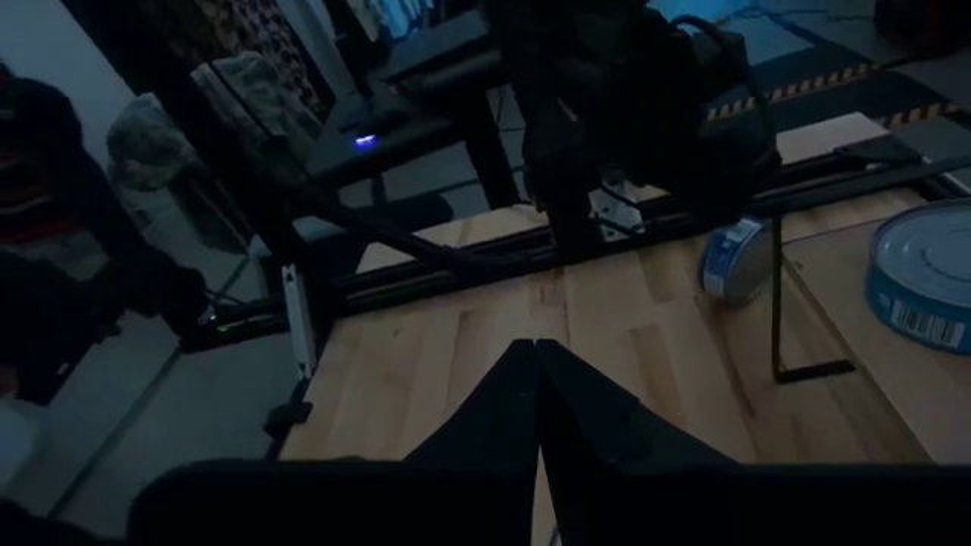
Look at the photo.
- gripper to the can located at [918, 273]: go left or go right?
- right
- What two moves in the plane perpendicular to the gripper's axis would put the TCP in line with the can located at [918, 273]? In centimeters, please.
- 20.8cm right; 3.0cm down
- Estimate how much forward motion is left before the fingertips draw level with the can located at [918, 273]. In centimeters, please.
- 13.6cm
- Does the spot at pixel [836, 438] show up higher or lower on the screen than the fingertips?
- lower
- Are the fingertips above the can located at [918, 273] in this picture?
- no
